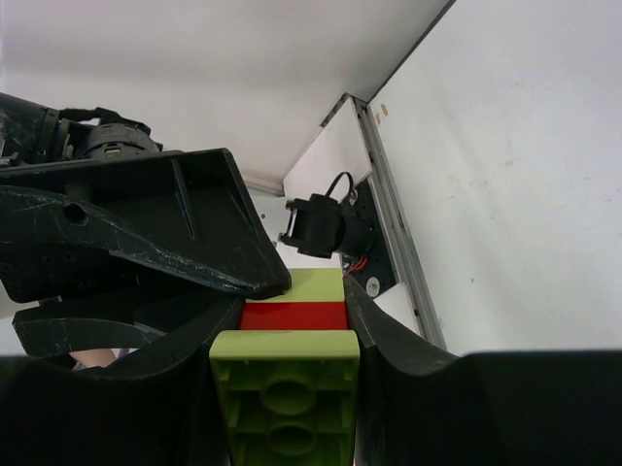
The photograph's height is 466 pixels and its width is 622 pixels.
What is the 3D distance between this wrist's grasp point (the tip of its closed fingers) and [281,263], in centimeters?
2.2

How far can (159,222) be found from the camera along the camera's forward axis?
0.481 feet

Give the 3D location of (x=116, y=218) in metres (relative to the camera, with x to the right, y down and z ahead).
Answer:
(-0.071, -0.006, 0.139)

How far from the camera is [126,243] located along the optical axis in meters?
0.138

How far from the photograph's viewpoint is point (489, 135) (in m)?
0.459

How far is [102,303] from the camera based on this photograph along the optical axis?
0.563 ft

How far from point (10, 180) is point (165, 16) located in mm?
552

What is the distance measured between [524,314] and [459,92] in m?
0.300

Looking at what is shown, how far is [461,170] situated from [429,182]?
0.053m

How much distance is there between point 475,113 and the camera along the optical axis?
48.2cm

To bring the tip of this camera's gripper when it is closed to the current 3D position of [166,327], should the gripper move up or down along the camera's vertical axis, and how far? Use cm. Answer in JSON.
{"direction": "down", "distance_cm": 1.9}

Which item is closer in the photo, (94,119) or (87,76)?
(94,119)

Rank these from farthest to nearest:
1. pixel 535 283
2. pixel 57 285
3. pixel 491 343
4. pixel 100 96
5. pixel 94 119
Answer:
pixel 100 96 → pixel 491 343 → pixel 535 283 → pixel 94 119 → pixel 57 285

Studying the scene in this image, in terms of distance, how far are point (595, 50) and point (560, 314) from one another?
0.259 meters

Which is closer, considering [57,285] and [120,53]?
[57,285]

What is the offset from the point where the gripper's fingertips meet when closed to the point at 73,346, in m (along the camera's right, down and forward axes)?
(-0.104, 0.031, 0.024)

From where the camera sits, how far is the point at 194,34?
61.1 centimetres

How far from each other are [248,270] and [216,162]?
6.6cm

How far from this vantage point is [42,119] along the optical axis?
0.703ft

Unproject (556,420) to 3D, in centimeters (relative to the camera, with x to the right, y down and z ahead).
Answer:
(1.9, 1.5, 3.0)

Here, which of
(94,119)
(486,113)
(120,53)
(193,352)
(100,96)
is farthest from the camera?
(100,96)

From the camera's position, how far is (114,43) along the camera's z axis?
0.602 meters

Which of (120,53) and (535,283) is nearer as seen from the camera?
(535,283)

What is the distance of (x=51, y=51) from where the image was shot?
0.598 metres

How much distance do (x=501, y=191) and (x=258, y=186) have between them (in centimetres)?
58.8

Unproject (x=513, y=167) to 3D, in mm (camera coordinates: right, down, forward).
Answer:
(223, -76, 424)

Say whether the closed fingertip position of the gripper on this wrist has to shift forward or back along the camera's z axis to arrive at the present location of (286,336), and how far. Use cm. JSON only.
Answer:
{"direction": "back", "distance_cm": 6.3}
